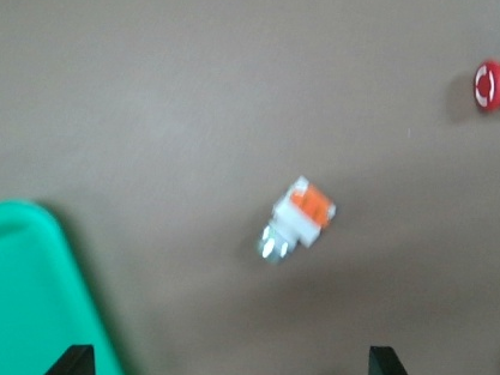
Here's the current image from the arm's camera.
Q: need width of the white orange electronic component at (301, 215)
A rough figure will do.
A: That'd be about 4 cm.
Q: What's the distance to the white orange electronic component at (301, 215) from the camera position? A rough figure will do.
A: The camera is 36 cm from the white orange electronic component at (301, 215).
